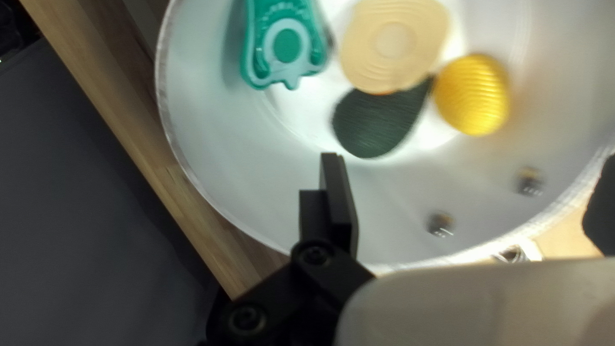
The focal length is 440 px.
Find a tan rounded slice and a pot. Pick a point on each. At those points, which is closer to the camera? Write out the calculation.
Tan rounded slice: pixel (392, 41), depth ~ 23.6 cm
Pot: pixel (390, 203), depth ~ 26.4 cm
Depths: 23.6 < 26.4
Closer to the camera: tan rounded slice
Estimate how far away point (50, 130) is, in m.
0.446
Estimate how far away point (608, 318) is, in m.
0.068
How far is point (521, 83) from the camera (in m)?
0.229
